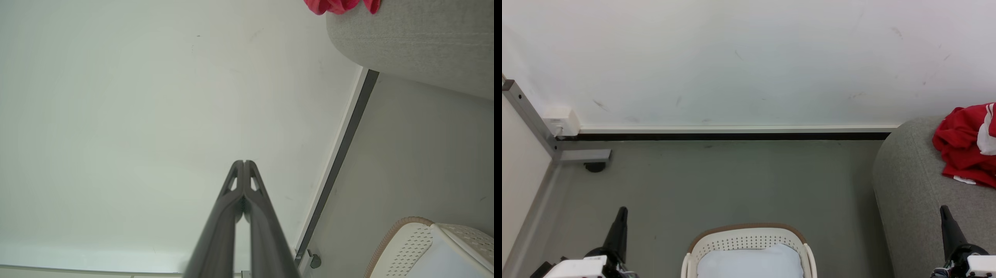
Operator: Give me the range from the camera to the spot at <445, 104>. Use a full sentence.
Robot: Along the camera's viewing axis, the spot at <445, 104> is 40.6 centimeters out.
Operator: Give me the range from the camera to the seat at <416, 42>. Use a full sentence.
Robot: Along the camera's viewing axis, the seat at <416, 42> is 17.5 centimeters out.
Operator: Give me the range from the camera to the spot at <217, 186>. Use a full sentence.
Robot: Along the camera's viewing axis, the spot at <217, 186> is 80.5 centimeters out.
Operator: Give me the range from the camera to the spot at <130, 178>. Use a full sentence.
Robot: Along the camera's viewing axis, the spot at <130, 178> is 76.4 centimeters out.
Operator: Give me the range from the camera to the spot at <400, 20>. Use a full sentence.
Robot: Along the camera's viewing axis, the spot at <400, 20> is 18.0 centimeters out.
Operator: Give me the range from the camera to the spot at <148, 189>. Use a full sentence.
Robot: Along the camera's viewing axis, the spot at <148, 189> is 79.8 centimeters out.
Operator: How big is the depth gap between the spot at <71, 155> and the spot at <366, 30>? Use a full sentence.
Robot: The range offset of the spot at <71, 155> beyond the spot at <366, 30> is 46.0 centimeters.
